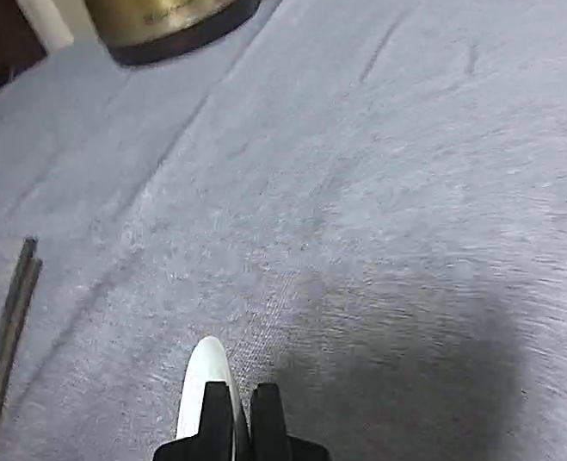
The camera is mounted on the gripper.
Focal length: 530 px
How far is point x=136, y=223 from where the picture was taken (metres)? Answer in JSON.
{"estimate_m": 0.289}
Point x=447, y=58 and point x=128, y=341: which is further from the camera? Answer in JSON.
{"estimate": "point x=447, y=58"}
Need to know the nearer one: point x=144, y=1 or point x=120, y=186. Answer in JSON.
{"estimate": "point x=120, y=186"}
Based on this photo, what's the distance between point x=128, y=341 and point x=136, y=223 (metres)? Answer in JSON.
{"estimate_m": 0.081}
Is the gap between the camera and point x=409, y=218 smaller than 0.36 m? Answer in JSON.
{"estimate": true}
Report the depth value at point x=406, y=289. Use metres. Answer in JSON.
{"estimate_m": 0.210}
